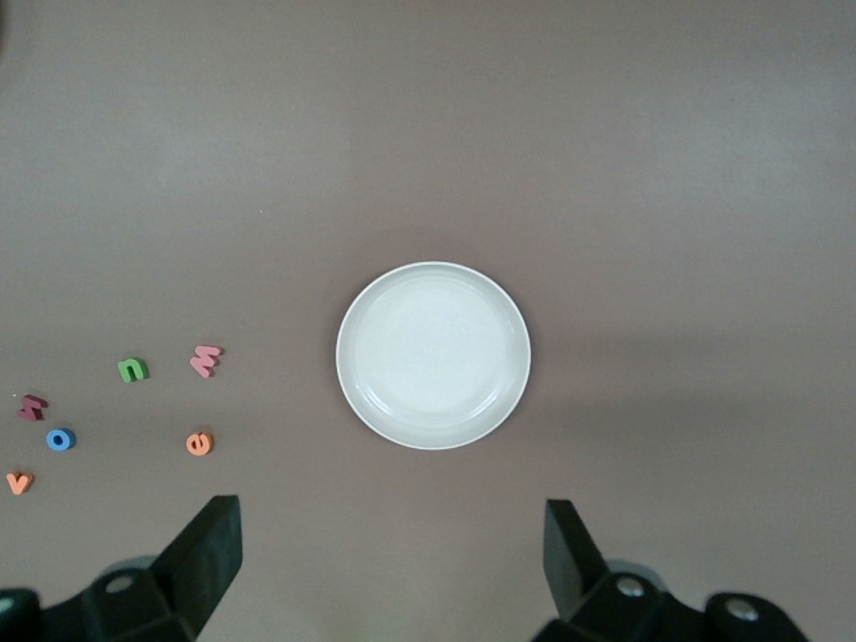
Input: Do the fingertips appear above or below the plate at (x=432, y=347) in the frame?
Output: Below.
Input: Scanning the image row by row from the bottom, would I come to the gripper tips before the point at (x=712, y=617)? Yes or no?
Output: No.
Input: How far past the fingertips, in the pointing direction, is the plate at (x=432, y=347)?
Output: 38.4cm.
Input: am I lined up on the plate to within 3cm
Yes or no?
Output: Yes.
